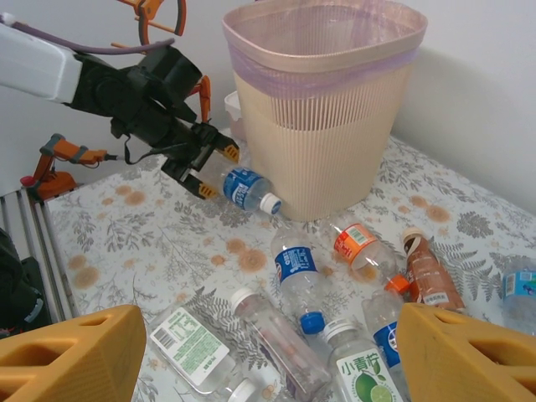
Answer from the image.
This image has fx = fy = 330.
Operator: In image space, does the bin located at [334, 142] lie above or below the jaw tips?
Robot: Above
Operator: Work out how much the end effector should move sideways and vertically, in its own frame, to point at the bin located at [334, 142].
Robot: Right 92 mm and down 61 mm
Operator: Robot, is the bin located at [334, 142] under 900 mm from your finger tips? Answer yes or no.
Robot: Yes
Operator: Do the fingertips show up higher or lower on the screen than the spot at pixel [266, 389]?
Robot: Higher
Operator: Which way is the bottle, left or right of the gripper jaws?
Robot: left
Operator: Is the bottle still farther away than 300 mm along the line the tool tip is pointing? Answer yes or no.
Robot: Yes
